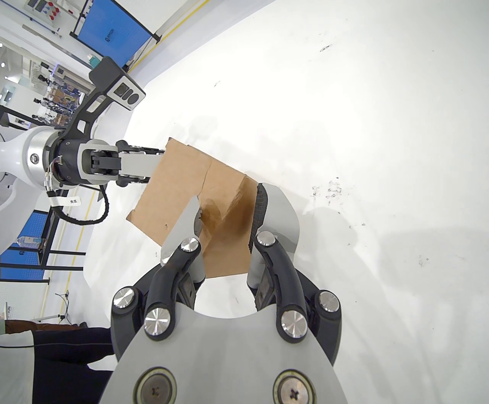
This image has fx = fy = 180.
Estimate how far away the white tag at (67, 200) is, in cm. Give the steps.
Actual span ≈ 3.1 cm
Opposite edges: (50, 201), (80, 200)
Span in the image = √((80 − 50)² + (201 − 200)²) = 30 px
Distance from the camera = focal length × actual span / span in the image = 180 × 3.1 / 30 = 18.6 cm
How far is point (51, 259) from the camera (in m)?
2.422
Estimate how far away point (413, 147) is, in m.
0.122
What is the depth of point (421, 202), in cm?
11.2
